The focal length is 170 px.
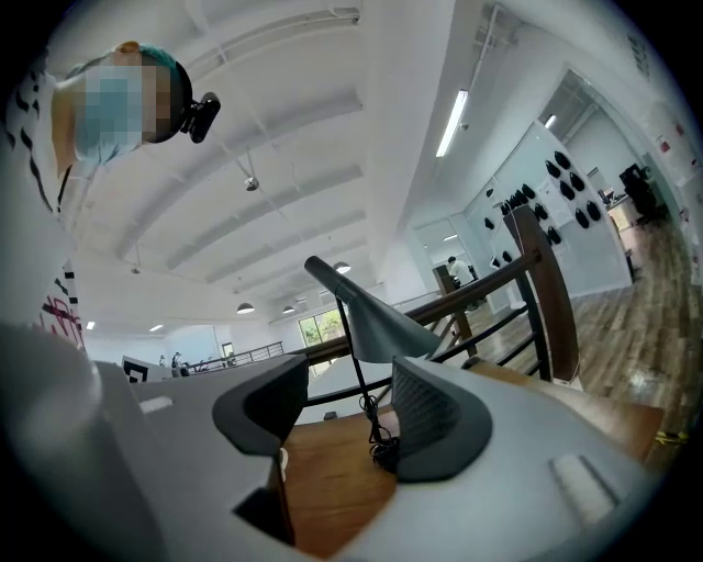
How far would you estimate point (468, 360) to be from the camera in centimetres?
166.2

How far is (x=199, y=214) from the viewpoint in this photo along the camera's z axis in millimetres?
2472

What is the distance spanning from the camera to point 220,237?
3272 mm

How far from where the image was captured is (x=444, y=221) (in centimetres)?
336.5

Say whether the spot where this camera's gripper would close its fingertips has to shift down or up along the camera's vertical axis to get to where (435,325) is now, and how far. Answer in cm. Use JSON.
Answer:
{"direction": "down", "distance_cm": 57.9}

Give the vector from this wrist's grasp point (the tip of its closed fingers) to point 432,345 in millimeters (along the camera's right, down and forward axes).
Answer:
(147, 61, 138)

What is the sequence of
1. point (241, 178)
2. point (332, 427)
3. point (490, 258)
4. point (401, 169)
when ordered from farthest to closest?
point (490, 258) > point (241, 178) > point (401, 169) > point (332, 427)

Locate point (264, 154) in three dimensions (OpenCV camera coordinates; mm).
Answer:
(-1265, -1859, 2044)

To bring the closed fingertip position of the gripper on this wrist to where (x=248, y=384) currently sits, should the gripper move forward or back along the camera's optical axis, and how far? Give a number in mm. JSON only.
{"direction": "back", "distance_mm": 54}

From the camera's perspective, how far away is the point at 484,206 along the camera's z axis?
2533 mm

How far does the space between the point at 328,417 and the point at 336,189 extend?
4.034 metres

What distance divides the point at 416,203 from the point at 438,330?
5.762ft

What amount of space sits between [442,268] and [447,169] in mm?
2382

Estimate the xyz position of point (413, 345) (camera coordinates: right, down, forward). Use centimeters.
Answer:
(10.8, 11.3, 24.8)

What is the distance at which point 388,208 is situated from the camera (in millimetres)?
2732

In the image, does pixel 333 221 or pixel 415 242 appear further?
pixel 333 221

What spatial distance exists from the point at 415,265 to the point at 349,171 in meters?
2.292

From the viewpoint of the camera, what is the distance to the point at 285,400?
0.067 metres

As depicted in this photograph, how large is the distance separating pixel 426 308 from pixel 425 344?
1.405 feet

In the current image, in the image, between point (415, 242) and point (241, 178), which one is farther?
point (415, 242)

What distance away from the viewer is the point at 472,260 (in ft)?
9.728

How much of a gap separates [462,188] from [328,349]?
381.6 cm

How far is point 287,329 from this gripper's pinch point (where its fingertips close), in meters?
6.959

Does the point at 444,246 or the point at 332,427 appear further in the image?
the point at 444,246

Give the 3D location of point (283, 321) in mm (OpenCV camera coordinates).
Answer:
(-2568, 1832, 6381)

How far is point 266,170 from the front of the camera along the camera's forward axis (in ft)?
7.712

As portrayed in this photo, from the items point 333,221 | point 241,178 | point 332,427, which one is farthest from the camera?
point 333,221
